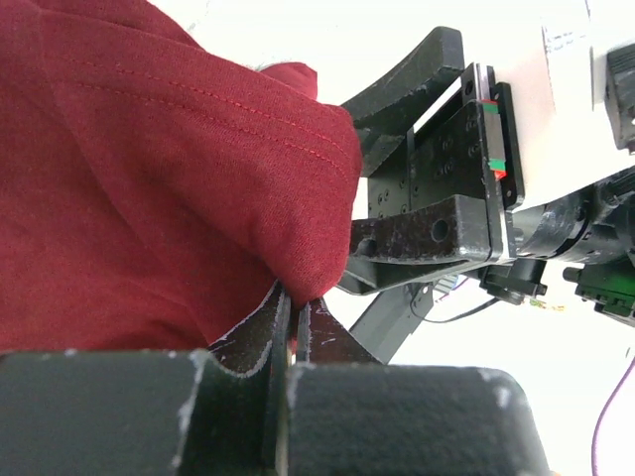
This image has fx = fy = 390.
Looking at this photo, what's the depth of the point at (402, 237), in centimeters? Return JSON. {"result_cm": 14}
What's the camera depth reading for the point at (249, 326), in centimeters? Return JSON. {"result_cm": 9}
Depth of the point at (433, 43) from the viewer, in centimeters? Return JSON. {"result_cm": 15}
